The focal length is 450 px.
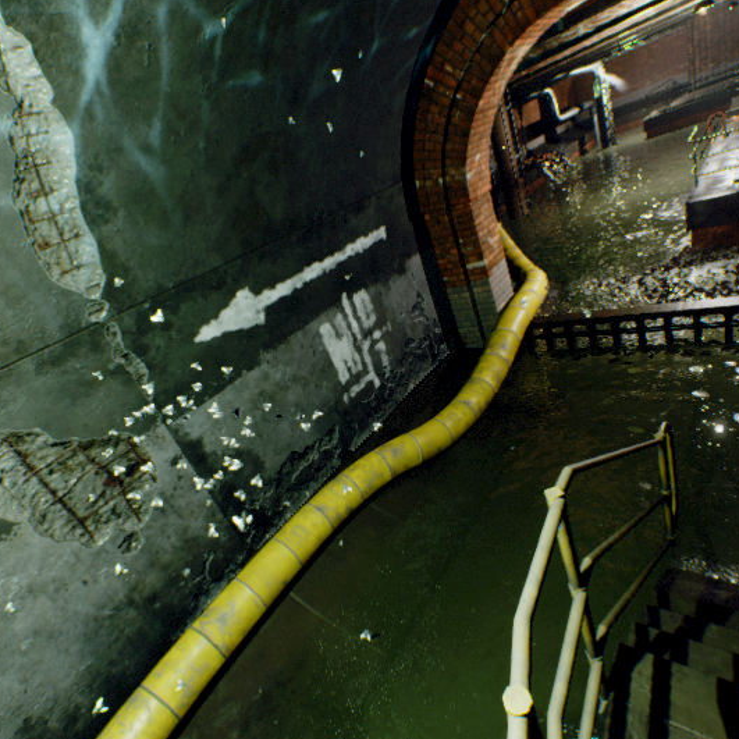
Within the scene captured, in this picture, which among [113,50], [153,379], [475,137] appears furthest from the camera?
[475,137]

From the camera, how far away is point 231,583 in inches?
149

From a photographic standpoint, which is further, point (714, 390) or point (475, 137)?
point (475, 137)

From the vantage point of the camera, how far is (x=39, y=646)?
2864 millimetres

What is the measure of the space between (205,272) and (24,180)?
4.64 feet

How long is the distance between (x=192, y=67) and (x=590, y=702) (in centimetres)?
411

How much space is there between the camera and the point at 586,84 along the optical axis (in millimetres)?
41433

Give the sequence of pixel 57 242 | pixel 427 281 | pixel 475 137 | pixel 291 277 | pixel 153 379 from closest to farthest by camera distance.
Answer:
pixel 57 242 < pixel 153 379 < pixel 291 277 < pixel 475 137 < pixel 427 281

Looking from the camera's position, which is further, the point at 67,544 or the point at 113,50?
the point at 67,544

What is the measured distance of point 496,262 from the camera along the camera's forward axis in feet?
21.9

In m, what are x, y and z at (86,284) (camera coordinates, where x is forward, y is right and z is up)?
(3.12, -1.96, 0.58)

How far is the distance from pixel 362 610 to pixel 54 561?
245cm

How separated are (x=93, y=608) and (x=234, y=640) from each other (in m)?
1.09

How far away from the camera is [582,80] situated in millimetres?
41453

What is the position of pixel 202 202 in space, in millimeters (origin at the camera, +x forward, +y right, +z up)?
(3660, -1343, 1333)

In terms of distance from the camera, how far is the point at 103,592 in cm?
323

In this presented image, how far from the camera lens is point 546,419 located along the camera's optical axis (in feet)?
18.7

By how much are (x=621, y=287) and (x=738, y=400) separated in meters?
19.0

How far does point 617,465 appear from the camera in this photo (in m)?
4.58

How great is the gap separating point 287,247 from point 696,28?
124ft

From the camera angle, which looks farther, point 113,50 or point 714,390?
point 714,390

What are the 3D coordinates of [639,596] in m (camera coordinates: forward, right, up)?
(3.32, 2.07, -1.74)

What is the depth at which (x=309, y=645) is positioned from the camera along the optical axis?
147 inches
